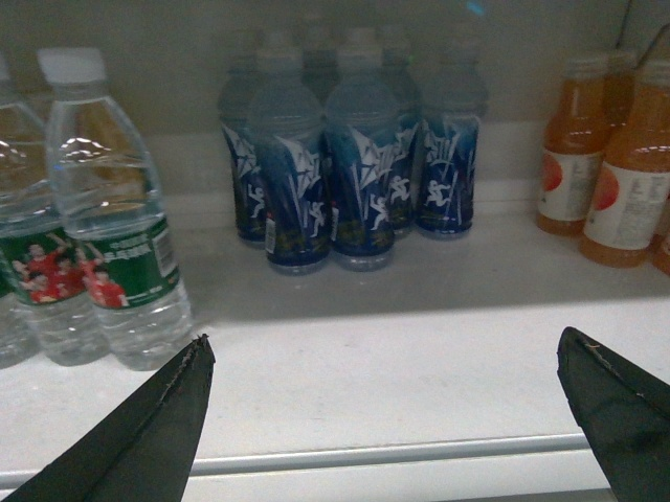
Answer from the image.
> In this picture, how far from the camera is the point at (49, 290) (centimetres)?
approximately 29.5 centimetres
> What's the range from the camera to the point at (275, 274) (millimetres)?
approximately 449 millimetres
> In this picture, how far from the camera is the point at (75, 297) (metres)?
approximately 0.309 metres
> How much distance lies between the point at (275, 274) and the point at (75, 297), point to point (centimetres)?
approximately 18.7 centimetres
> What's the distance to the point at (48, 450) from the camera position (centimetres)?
approximately 26.8 centimetres
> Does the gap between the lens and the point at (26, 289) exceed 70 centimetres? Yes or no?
no
